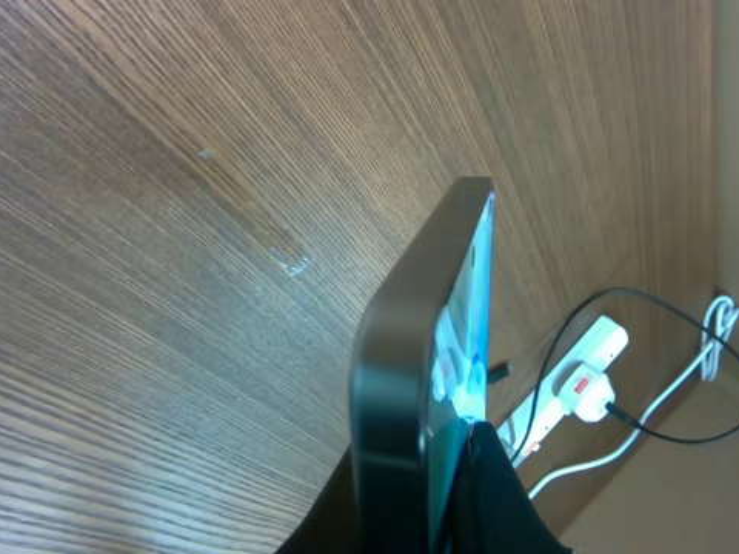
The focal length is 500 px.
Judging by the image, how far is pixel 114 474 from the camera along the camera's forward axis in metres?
0.303

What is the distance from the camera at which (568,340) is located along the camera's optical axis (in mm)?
505

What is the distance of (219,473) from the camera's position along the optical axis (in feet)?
1.130

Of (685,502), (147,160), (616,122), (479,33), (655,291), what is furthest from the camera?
(685,502)

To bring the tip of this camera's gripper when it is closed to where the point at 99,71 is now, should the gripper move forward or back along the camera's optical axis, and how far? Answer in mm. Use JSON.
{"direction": "forward", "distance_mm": 115}

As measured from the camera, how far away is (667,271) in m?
0.550

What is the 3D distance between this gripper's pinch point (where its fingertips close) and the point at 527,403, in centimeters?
45.6

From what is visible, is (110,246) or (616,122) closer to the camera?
(110,246)

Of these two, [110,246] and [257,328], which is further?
[257,328]

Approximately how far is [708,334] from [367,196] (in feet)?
2.098

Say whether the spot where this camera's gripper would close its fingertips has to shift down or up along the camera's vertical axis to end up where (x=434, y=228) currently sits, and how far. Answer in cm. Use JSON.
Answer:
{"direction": "up", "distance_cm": 4.2}

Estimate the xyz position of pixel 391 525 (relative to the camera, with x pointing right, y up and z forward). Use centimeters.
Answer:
(0.3, -3.1, 6.1)

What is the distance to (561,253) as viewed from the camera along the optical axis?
0.426 metres

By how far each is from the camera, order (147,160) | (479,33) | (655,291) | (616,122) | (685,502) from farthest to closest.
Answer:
(685,502) > (655,291) > (616,122) > (479,33) > (147,160)

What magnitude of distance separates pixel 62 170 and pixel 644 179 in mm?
443

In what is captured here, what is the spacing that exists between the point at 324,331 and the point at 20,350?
15.8 cm

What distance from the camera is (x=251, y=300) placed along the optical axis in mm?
294

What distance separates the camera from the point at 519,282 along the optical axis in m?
0.415

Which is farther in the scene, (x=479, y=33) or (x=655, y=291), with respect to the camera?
(x=655, y=291)

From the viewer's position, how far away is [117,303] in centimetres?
25.8

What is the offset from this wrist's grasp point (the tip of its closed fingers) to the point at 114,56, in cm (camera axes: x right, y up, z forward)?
(-11.0, 12.3, 11.5)

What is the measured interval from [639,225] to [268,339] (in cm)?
37.7

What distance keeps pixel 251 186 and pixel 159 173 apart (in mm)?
44

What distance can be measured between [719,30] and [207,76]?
0.419 metres

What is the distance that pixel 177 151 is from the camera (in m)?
0.238

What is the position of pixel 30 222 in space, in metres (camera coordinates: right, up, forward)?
(-0.142, 0.023, 0.223)

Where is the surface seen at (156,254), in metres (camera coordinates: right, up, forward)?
(-0.104, 0.011, 0.255)
